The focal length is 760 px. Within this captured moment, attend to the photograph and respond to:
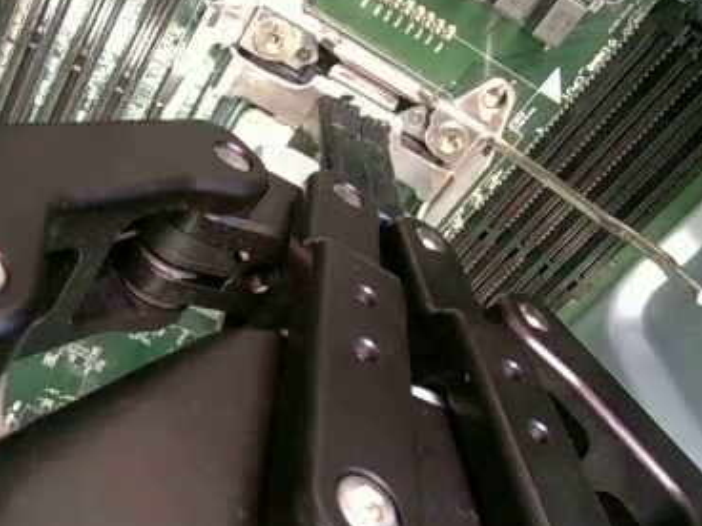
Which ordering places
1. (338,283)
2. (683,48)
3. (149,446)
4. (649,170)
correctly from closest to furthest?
(149,446)
(338,283)
(683,48)
(649,170)

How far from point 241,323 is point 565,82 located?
4.03 inches

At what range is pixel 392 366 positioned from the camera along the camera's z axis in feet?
0.293

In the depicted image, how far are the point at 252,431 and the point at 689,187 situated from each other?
15.9cm

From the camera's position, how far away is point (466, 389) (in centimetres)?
9.9

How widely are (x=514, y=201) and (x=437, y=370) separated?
97 millimetres

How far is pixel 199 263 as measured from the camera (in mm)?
116

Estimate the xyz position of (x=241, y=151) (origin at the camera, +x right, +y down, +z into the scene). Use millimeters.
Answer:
(-18, -18, 121)

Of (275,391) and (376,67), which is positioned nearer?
(275,391)

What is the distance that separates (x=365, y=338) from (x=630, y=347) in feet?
0.448

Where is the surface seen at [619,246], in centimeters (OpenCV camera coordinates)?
(7.0, -0.4, 20.6)

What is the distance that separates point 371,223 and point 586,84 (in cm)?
8.1

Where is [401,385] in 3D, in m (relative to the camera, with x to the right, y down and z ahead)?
(0.006, 0.014, 0.087)

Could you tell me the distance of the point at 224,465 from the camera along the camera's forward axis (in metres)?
0.073

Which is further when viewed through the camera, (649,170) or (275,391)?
(649,170)

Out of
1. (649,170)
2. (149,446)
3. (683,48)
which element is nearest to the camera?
(149,446)

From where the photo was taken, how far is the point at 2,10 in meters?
0.157

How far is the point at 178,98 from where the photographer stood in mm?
174

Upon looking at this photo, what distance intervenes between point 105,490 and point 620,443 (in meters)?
0.079

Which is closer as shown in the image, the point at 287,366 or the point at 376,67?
the point at 287,366

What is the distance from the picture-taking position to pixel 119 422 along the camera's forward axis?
2.74 inches

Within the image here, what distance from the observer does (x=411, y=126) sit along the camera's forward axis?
181 mm

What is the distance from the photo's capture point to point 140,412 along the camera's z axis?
7.2cm
